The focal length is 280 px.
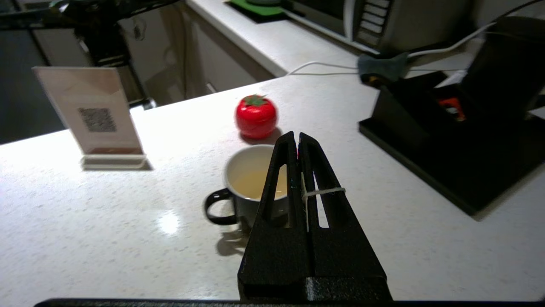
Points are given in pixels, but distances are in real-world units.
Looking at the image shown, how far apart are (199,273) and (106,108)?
0.878ft

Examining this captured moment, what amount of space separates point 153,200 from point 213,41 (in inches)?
38.84

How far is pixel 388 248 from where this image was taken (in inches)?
13.72

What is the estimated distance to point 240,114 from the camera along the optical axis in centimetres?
48.0

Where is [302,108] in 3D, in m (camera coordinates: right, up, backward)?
(0.060, 0.102, -0.580)

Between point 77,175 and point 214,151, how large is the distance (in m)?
0.21

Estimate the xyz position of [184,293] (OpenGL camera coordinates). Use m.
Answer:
(-0.098, -0.147, -0.300)

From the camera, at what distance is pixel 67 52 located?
145.8 cm

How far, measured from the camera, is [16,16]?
1019 mm

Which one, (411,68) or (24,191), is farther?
(411,68)

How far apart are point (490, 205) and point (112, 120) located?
58.3 cm

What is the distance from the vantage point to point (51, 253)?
0.33m

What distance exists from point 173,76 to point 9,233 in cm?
158.5

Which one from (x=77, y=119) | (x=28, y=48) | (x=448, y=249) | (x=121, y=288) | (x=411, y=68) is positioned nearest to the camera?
(x=121, y=288)

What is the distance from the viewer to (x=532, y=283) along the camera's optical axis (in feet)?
1.08

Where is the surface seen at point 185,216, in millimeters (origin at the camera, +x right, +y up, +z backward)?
(-120, -80, -378)

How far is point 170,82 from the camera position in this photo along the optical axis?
5.844 feet

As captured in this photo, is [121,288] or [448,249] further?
[448,249]

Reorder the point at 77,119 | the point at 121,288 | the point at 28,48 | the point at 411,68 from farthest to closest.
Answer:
the point at 28,48
the point at 411,68
the point at 77,119
the point at 121,288

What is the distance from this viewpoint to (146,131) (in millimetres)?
513

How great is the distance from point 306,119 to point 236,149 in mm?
158

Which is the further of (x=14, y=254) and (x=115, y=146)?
(x=115, y=146)

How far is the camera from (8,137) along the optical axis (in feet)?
4.88
